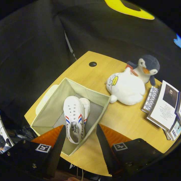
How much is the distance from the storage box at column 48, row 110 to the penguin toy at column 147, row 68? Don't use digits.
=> forty-seven centimetres
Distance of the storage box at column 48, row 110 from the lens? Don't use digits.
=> twenty-nine centimetres
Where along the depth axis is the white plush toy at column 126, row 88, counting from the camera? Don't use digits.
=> thirty-four centimetres
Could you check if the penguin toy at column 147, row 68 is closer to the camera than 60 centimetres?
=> yes
